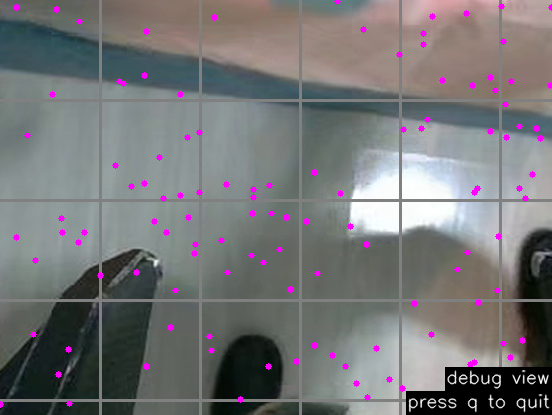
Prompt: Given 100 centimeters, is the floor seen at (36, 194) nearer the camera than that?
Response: Yes

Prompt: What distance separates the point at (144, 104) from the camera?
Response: 65.8 centimeters

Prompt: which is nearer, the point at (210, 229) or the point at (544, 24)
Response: The point at (544, 24)

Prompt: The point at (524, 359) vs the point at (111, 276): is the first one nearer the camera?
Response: No

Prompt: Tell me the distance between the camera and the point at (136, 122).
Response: 65.7 centimeters

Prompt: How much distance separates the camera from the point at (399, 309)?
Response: 70.2 centimeters

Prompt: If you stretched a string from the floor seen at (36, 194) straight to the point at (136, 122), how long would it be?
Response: 12.4 centimeters

